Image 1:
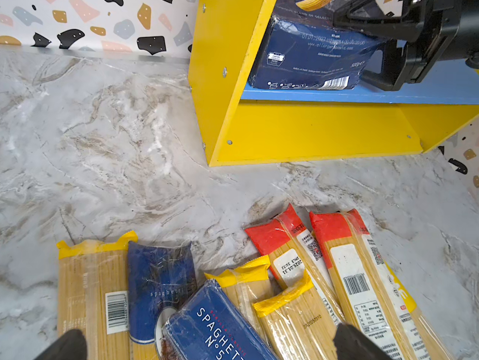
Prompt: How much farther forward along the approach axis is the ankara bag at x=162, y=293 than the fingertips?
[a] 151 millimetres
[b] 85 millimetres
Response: a

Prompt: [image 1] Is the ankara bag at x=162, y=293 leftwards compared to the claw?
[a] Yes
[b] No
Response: a

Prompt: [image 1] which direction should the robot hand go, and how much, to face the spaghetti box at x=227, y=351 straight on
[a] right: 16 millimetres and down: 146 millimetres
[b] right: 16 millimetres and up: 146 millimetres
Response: a

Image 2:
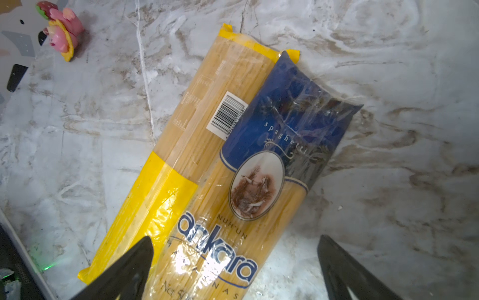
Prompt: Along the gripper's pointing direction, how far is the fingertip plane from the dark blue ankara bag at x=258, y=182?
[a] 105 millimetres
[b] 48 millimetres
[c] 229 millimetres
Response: b

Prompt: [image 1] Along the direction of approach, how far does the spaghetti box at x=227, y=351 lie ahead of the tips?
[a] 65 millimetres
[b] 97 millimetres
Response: b

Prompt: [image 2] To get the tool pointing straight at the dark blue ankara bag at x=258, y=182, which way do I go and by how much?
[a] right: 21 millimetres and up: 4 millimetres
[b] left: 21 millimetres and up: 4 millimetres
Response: a

